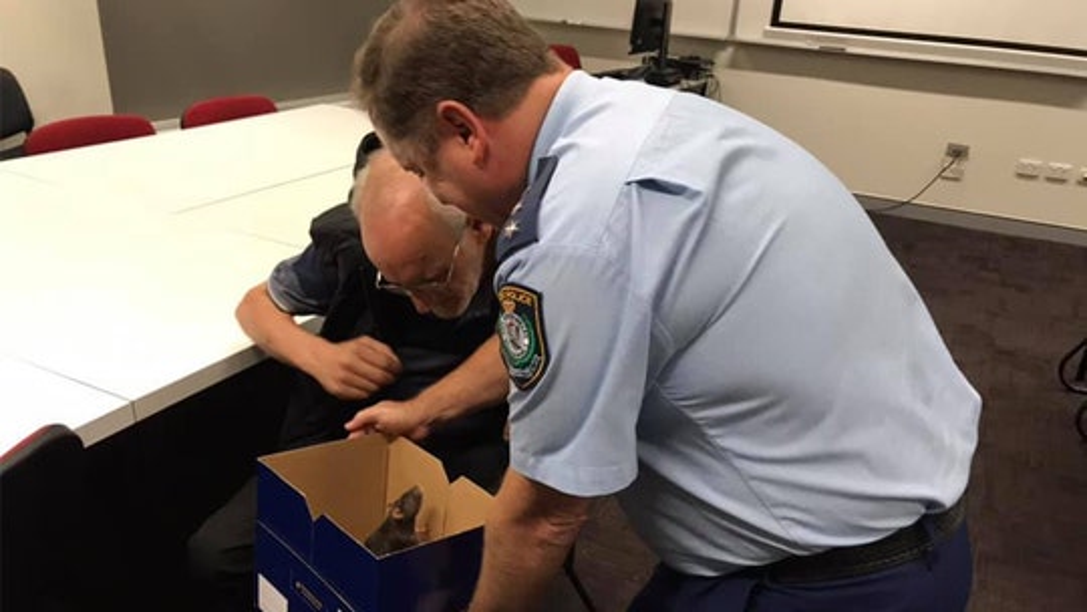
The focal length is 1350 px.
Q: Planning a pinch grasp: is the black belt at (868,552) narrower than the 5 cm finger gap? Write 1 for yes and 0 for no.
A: 1
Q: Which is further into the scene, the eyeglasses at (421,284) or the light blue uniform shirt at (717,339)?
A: eyeglasses
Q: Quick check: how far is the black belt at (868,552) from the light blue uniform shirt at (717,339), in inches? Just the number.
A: 14.0
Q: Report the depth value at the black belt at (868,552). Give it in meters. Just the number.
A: 1.690
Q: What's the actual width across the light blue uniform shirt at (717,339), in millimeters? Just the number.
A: 625
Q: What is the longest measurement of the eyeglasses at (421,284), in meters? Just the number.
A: 0.133
